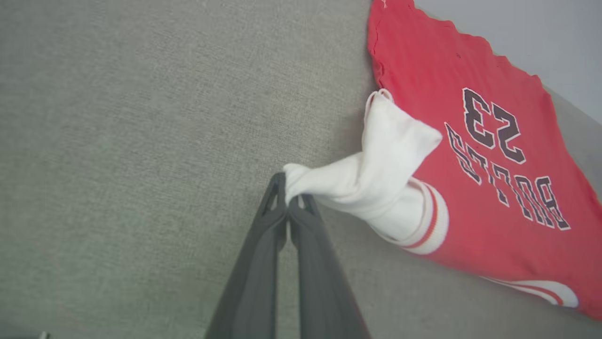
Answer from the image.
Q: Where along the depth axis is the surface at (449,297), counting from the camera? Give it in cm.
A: 18.3 cm
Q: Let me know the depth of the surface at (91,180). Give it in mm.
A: 136 mm
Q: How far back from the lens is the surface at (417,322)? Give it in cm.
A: 17.1 cm
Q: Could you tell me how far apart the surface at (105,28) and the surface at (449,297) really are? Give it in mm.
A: 351 mm
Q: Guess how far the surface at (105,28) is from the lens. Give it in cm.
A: 17.3 cm
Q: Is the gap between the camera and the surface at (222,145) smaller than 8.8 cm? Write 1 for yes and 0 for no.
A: 0
